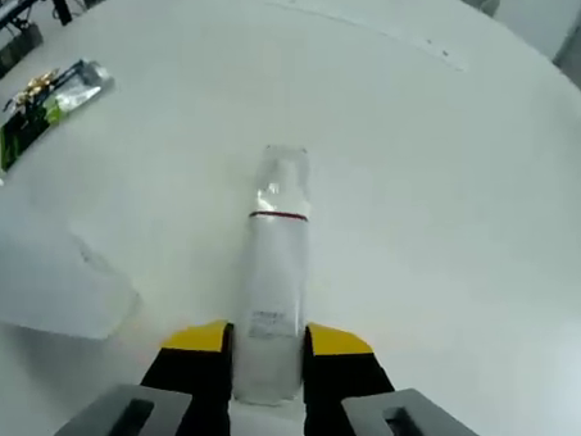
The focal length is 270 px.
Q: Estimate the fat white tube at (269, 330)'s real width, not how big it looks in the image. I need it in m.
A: 0.025m
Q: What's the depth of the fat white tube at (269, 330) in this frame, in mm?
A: Roughly 95mm.
